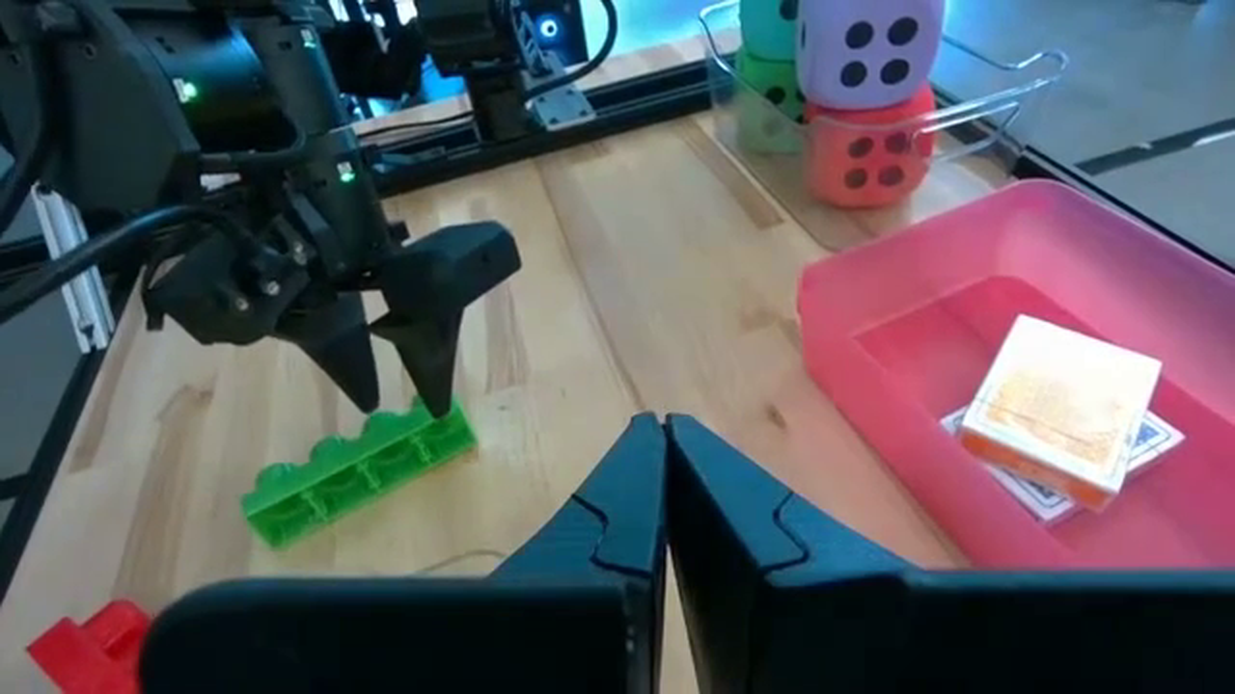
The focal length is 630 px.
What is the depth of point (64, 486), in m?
0.399
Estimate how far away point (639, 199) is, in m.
0.541
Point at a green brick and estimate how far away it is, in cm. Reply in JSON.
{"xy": [301, 494], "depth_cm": 33.8}
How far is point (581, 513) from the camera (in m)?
0.071
